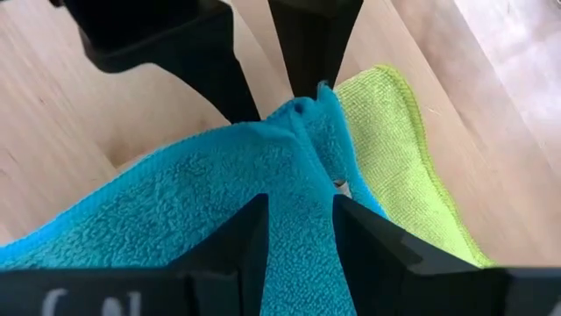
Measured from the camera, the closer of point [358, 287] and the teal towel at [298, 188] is point [358, 287].
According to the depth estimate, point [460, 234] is 0.17 metres from the camera.
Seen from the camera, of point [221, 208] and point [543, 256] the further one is point [543, 256].
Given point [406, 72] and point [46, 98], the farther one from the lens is point [406, 72].
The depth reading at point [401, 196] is 0.16 metres.
